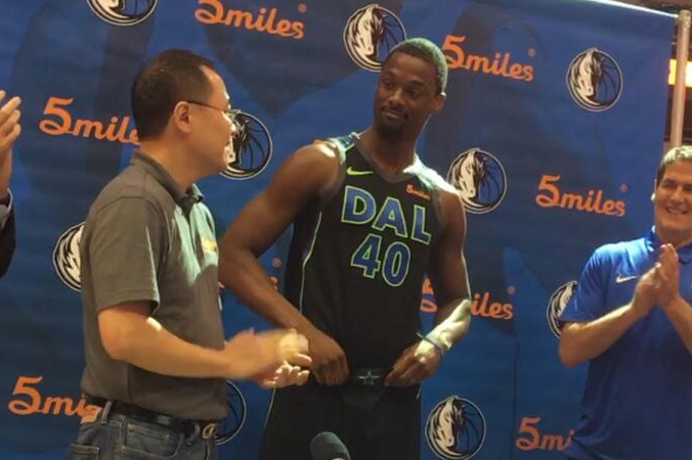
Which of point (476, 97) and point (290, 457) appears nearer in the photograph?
point (290, 457)

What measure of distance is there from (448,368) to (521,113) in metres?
1.08

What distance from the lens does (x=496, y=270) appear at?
134 inches

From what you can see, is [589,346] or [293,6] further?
[293,6]

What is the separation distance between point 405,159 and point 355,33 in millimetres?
887

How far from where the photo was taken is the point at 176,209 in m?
1.83

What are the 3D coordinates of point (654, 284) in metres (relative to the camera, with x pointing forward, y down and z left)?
(2.41, 0.16, -0.89)

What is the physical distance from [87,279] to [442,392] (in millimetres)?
1871

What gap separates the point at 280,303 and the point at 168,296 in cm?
56

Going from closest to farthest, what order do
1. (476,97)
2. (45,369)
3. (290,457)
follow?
(290,457) → (45,369) → (476,97)

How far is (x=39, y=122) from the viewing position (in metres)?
2.88

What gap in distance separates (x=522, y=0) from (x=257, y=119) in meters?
1.23

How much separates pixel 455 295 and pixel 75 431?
138 centimetres

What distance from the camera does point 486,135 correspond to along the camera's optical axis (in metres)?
3.39

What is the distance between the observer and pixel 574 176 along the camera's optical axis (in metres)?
3.51

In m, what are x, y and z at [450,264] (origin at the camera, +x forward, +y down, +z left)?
(2.66, 0.11, -0.33)

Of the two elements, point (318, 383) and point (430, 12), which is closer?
point (318, 383)

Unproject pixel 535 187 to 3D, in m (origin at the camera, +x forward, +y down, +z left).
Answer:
(3.46, -0.18, -0.78)

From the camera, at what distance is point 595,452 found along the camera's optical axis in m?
2.62

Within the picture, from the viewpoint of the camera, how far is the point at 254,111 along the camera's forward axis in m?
3.11

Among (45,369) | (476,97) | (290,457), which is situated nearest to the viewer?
(290,457)

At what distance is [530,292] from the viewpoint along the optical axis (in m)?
3.45

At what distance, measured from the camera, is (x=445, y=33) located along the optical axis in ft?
11.0
